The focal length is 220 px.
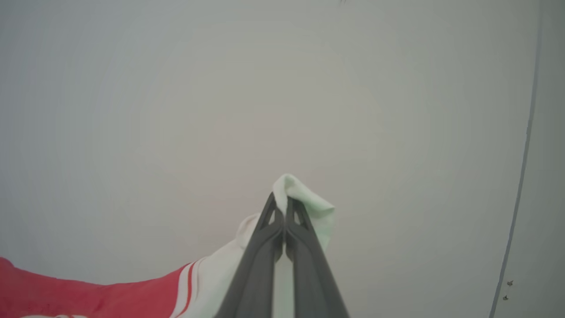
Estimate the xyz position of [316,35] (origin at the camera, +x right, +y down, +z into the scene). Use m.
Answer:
(0.052, -0.222, 0.338)

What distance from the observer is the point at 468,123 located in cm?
32.7

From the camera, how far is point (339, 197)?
393 millimetres

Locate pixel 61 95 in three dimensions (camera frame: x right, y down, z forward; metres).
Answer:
(-0.533, -0.193, 0.493)

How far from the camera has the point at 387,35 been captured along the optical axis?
12.87 inches

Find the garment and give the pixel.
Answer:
(304, 199)

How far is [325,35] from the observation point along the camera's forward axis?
13.23 inches

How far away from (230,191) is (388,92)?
338 mm

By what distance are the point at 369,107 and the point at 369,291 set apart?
33.5 centimetres

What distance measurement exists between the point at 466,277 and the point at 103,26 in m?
0.83

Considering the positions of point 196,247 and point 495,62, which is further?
point 196,247

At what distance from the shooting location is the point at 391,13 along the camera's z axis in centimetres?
33.2

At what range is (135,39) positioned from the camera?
1.321 feet

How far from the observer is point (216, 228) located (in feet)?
1.55

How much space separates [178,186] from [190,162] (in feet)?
0.21

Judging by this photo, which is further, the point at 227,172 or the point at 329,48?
the point at 227,172

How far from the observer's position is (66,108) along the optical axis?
0.49 metres
